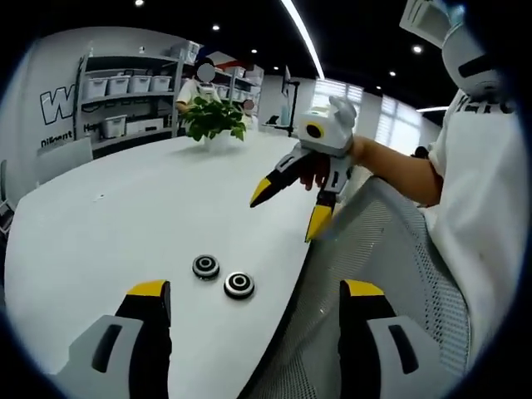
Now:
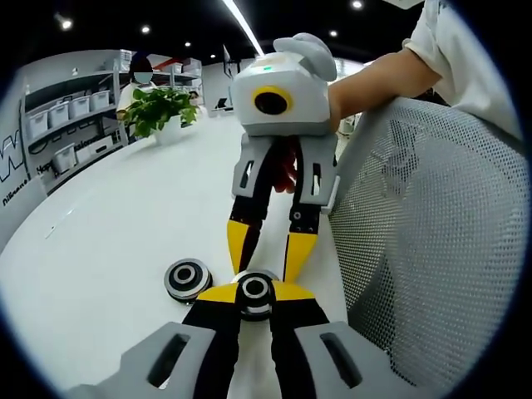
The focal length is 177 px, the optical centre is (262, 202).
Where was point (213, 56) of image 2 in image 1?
[276, 68]
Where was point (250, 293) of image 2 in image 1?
[236, 283]
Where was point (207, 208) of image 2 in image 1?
[230, 226]
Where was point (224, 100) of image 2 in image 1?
[276, 118]
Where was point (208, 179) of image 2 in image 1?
[238, 202]
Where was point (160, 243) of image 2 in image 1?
[194, 239]
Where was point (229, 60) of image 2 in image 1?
[288, 80]
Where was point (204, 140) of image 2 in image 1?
[245, 160]
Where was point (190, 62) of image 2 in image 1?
[253, 69]
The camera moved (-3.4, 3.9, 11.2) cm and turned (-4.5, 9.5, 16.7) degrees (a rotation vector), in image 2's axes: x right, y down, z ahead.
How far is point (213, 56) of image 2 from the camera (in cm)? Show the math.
Same point in image 1: (276, 68)
Lens distortion: too large to triangulate
Depth ~ 386.6 cm
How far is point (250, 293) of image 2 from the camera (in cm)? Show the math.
Same point in image 1: (236, 283)
Lens distortion: too large to triangulate
Depth ~ 11.8 cm
